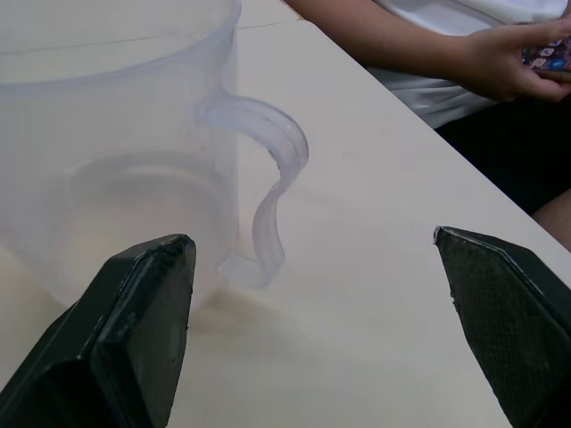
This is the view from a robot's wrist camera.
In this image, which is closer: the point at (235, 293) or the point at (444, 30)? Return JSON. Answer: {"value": "point at (235, 293)"}
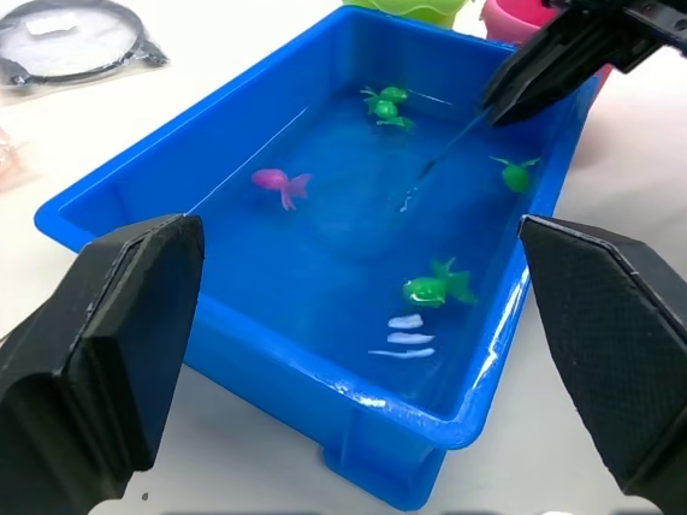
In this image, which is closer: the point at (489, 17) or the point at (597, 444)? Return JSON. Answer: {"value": "point at (597, 444)"}
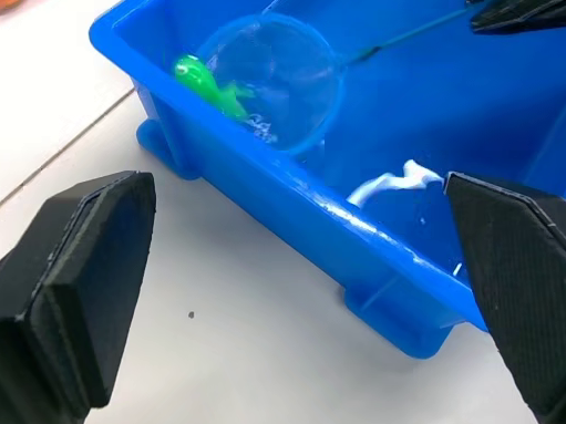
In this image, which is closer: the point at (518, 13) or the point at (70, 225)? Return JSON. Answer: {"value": "point at (70, 225)"}
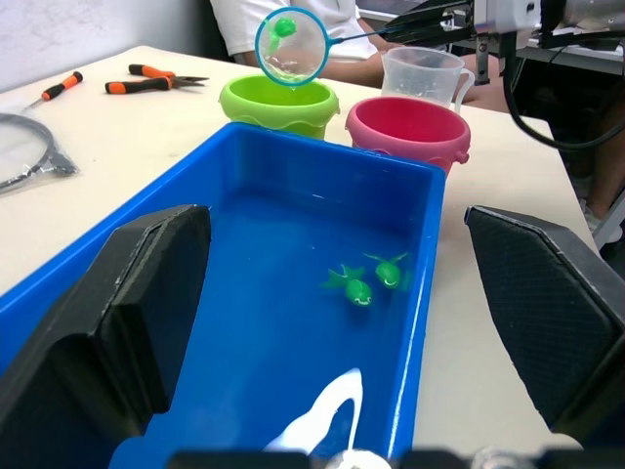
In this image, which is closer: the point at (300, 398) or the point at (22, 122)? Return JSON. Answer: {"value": "point at (300, 398)"}
